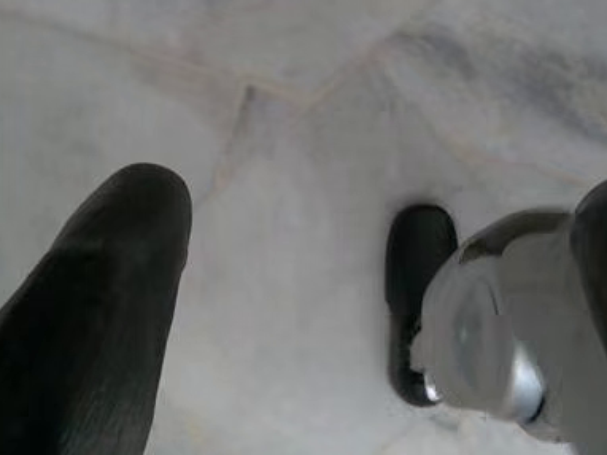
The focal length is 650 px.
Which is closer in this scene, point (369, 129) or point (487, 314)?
point (487, 314)

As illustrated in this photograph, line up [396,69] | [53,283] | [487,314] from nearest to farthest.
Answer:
[53,283]
[487,314]
[396,69]

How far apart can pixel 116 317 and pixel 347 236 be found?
0.576 metres

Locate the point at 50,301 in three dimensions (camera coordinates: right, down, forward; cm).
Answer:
(-2.6, 0.7, 6.8)

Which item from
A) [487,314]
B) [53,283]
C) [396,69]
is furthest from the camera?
[396,69]

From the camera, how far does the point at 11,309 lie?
0.067 m

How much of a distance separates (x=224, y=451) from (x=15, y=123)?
39.5 centimetres

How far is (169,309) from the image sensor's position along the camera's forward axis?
0.097 meters

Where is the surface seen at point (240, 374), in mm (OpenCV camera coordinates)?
(-63, 148, 668)

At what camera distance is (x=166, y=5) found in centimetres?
63.4

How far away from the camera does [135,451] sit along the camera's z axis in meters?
0.082

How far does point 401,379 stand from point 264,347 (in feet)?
0.458

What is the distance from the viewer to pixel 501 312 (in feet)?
0.900

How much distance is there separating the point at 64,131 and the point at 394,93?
1.093ft

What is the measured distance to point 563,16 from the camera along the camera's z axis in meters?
0.600

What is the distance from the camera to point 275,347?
66.2cm

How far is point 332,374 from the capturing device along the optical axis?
2.164 ft

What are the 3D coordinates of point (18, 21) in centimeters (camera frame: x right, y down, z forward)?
(-28.5, -20.6, 65.0)

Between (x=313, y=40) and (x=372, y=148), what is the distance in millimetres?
120

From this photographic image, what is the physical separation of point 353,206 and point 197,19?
0.239 meters

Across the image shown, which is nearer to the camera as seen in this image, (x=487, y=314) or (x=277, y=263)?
(x=487, y=314)

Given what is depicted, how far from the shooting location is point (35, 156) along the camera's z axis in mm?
665
